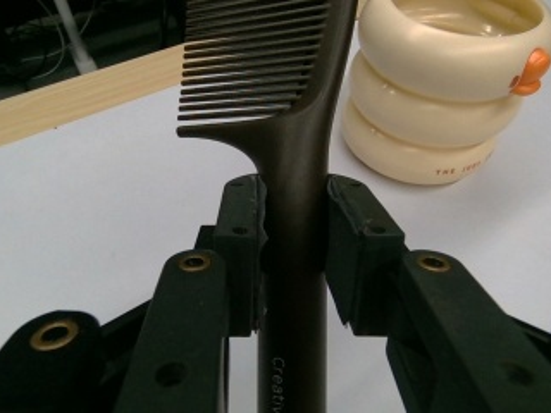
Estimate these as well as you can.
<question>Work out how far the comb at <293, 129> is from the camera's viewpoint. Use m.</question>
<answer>Roughly 0.10m from the viewpoint.</answer>
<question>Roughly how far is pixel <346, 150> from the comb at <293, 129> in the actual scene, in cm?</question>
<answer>Straight line: 18cm.</answer>
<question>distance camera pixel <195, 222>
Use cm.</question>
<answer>That's 23cm.</answer>
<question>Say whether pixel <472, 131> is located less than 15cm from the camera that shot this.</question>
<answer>no</answer>
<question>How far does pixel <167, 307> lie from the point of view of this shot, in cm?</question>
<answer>Depth: 6cm.</answer>
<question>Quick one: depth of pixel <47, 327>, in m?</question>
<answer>I'd estimate 0.06m.</answer>
